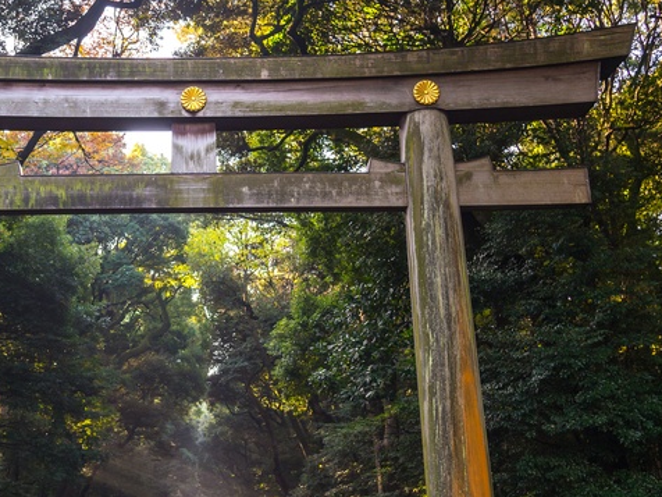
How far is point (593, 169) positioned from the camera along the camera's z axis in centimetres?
1224

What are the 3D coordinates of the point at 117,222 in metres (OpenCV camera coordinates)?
(-7.59, -0.94, 25.38)

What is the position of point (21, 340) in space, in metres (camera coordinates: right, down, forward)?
(-7.77, 2.32, 17.50)

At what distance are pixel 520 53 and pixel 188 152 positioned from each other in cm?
327

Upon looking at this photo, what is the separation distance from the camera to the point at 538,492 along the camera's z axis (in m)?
11.1

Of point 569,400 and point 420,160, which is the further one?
point 569,400

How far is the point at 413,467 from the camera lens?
49.0ft

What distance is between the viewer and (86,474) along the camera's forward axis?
27.4m

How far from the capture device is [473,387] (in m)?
6.67

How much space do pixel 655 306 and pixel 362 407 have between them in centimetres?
1150

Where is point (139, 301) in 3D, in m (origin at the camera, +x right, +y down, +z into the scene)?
(-7.14, 1.98, 26.73)

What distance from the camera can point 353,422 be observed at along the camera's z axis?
19640mm

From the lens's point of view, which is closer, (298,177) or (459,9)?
(298,177)

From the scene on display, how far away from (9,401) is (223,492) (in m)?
36.7

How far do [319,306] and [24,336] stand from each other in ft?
25.3

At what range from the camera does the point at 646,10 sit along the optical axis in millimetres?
13038

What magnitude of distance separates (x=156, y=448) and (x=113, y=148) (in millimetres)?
16314

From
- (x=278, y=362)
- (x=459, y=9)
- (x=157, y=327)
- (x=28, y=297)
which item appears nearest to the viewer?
(x=459, y=9)

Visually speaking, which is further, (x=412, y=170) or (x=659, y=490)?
(x=659, y=490)

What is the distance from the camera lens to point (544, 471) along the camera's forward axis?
1092cm

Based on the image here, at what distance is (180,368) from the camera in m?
28.2

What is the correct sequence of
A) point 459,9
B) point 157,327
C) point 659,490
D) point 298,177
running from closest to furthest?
point 298,177
point 659,490
point 459,9
point 157,327

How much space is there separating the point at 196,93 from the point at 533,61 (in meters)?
3.18
